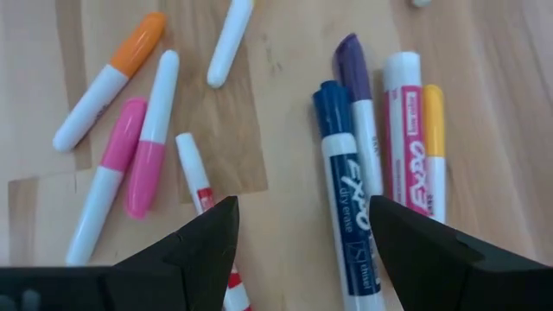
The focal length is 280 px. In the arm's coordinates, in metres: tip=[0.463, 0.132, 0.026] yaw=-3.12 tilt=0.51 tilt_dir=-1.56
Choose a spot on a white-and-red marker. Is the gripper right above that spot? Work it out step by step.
White-and-red marker: pixel (203, 194)
Where the gripper would land: (297, 203)
Offset right in the image ~ -0.047 m
Offset up in the image ~ 0.004 m
Image right, in the arm's axes = (cos(yaw), sin(yaw)) = (cos(-3.12), sin(-3.12)) = (-1.000, -0.022)
Image up, in the arm's axes = (-sin(yaw), cos(yaw)) = (0.022, -1.000)
Move = offset right * image right + offset up * image up = -0.047 * (-1.000, -0.022) + 0.004 * (0.022, -1.000) = (0.047, -0.003) m
Goal = tip + move = (0.463, 0.132) + (0.047, -0.003) = (0.510, 0.129) m
Length of the move = sqrt(0.047**2 + (-0.003)**2) = 0.047 m
Lined up (within 0.02 m)? 0.047 >= 0.02, so no
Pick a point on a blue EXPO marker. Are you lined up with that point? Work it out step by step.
Blue EXPO marker: pixel (346, 207)
Where the gripper would land: (297, 203)
Offset right in the image ~ 0.022 m
Offset up in the image ~ -0.001 m
Image right, in the arm's axes = (cos(yaw), sin(yaw)) = (cos(-3.12), sin(-3.12)) = (-1.000, -0.022)
Image up, in the arm's axes = (-sin(yaw), cos(yaw)) = (0.022, -1.000)
Move = offset right * image right + offset up * image up = 0.022 * (-1.000, -0.022) + (-0.001) * (0.022, -1.000) = (-0.022, 0.001) m
Goal = tip + move = (0.463, 0.132) + (-0.022, 0.001) = (0.441, 0.133) m
Length of the move = sqrt((-0.022)**2 + 0.001**2) = 0.022 m
Lined up (within 0.02 m)? 0.022 >= 0.02, so no
